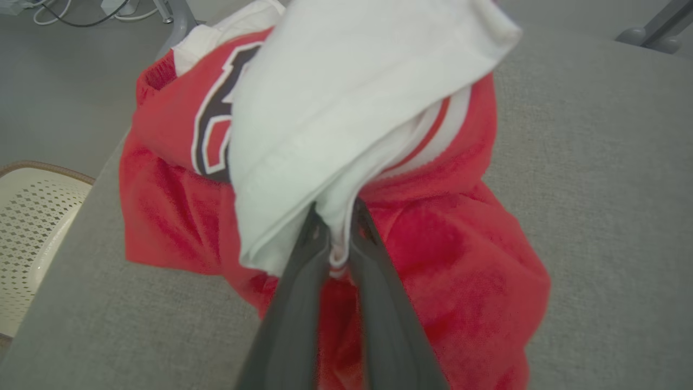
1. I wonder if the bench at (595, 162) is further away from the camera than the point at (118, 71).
No.
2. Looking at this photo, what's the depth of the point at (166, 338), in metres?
Around 0.139 m.
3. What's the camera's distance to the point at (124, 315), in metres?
Around 0.145 m.
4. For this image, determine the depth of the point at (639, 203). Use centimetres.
Around 16.0 cm.
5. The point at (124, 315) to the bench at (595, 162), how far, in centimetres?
Around 30.8 cm.
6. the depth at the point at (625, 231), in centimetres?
Around 15.2 cm.
